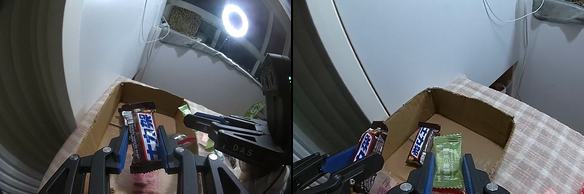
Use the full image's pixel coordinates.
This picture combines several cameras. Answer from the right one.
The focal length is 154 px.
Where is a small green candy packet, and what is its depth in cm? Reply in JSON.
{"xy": [447, 162], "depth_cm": 13.5}
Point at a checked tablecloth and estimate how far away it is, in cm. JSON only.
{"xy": [557, 140], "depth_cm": 20.9}
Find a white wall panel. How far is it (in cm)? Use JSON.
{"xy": [420, 23], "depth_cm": 25.3}
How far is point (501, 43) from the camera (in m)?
0.478
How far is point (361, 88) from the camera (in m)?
0.225
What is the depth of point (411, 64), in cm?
28.7
